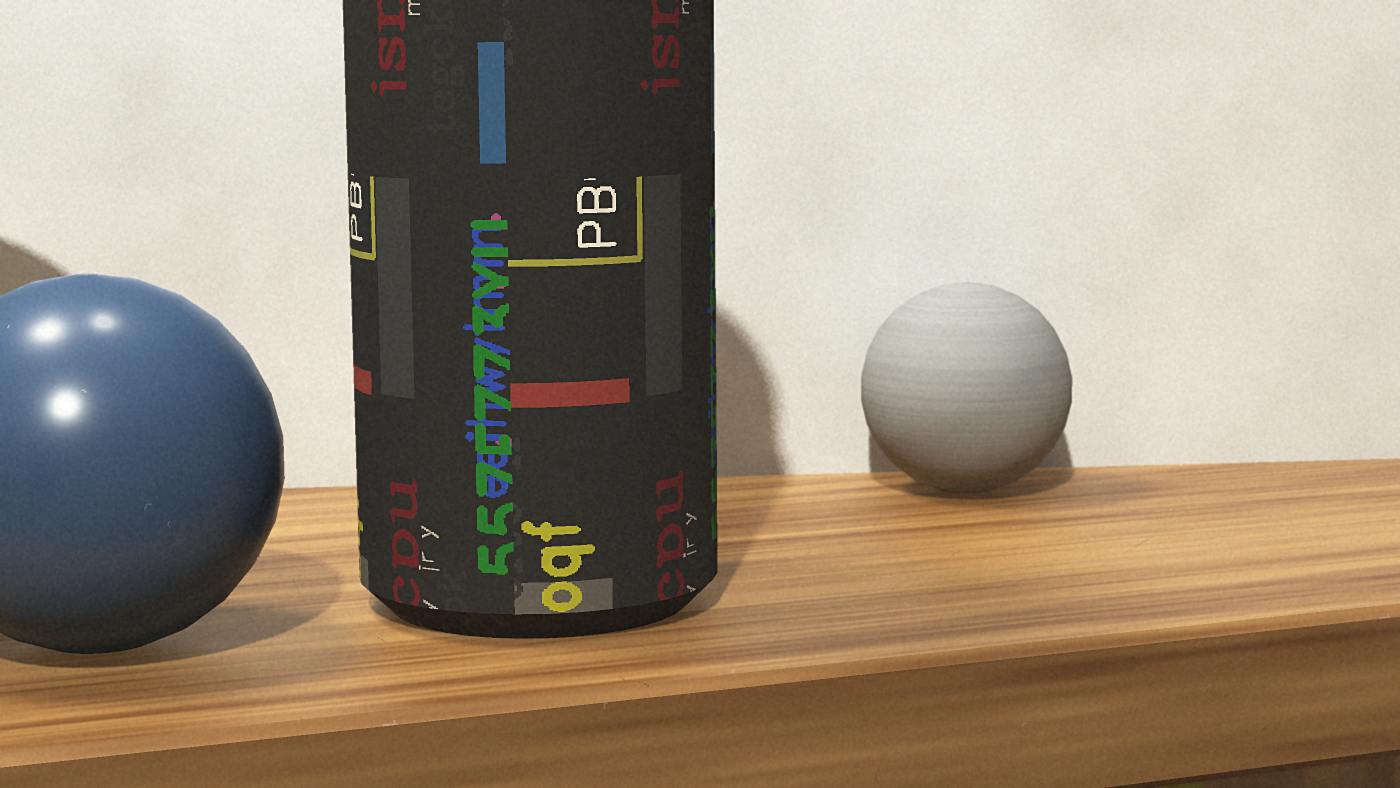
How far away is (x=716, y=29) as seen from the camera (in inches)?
22.44

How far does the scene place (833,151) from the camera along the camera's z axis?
1.894 ft

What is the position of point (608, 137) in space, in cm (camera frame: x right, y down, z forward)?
(-1.6, -4.5, 41.5)

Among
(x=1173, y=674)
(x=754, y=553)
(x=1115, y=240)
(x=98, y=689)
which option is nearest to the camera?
(x=98, y=689)

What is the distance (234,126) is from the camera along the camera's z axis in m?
0.562

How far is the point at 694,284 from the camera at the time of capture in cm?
43.3

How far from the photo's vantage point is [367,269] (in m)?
0.430

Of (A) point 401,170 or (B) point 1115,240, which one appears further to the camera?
(B) point 1115,240

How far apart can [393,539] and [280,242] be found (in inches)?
6.08

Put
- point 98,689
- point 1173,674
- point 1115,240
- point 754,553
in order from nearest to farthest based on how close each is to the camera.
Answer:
1. point 98,689
2. point 1173,674
3. point 754,553
4. point 1115,240

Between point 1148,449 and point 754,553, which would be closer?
point 754,553

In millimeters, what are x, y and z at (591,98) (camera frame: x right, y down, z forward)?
(-19, -51, 413)

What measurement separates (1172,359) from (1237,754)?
0.560 feet

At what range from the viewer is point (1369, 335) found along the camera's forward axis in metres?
0.598

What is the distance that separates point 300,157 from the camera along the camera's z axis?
0.564 m

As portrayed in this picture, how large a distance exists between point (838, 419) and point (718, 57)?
0.093 meters

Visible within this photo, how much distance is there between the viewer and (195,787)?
0.374m

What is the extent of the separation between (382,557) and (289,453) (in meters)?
0.145

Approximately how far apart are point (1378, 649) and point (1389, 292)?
0.561 feet

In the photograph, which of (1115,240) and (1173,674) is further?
(1115,240)

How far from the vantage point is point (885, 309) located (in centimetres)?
58.4

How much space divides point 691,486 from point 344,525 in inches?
4.82

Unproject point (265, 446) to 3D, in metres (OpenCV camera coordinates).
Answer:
(-0.075, 0.009, 0.413)
